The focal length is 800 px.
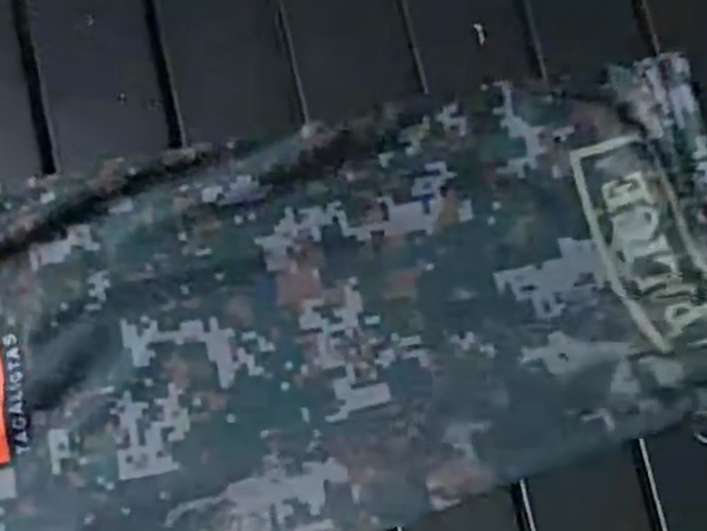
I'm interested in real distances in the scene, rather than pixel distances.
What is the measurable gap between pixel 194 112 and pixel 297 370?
128 mm

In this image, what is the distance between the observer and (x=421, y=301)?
0.363m

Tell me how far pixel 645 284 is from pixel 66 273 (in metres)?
0.254

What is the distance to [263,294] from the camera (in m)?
0.356

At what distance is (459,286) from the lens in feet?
1.203

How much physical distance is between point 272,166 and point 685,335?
0.187 m

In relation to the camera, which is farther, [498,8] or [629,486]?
[498,8]

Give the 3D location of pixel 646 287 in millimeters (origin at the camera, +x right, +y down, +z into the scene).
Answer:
(127, 11, 360)

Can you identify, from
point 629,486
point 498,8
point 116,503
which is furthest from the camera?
point 498,8

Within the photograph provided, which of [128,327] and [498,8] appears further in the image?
[498,8]

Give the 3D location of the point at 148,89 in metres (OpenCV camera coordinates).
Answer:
(-0.095, -0.079, 0.376)

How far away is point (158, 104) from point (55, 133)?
4.8 centimetres

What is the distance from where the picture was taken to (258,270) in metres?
0.357

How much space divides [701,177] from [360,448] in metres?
0.198

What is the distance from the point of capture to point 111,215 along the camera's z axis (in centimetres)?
35.4

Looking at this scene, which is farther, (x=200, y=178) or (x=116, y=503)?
(x=200, y=178)

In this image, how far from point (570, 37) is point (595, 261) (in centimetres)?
10.9

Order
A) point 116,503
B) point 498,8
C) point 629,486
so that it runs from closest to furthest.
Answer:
point 116,503 → point 629,486 → point 498,8

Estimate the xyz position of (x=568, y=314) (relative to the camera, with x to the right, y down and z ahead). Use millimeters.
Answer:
(94, 23, 359)

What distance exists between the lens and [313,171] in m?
0.365

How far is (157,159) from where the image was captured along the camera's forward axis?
0.361m

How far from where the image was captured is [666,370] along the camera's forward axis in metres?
0.297

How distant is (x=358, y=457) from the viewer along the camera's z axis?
1.095 ft
